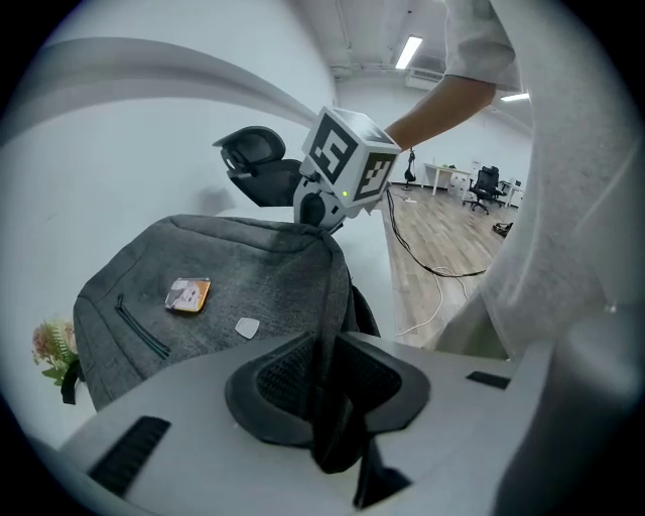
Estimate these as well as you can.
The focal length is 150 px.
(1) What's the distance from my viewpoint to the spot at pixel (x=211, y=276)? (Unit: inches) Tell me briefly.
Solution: From where the picture was taken, the spot at pixel (x=211, y=276) is about 6.7 in away.
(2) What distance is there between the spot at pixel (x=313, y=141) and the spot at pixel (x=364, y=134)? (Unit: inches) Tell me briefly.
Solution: From the spot at pixel (x=313, y=141) to the spot at pixel (x=364, y=134) it is 2.3 in.
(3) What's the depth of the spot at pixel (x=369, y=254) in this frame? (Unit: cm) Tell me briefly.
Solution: The estimated depth of the spot at pixel (x=369, y=254) from the camera is 24.9 cm.
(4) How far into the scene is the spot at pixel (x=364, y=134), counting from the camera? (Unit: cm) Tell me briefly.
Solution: Relative to the camera, the spot at pixel (x=364, y=134) sits at a depth of 10.6 cm.
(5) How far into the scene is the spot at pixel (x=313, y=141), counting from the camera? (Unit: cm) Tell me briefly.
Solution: The spot at pixel (x=313, y=141) appears at a camera distance of 13.9 cm.
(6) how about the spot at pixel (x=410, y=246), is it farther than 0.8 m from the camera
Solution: Yes.
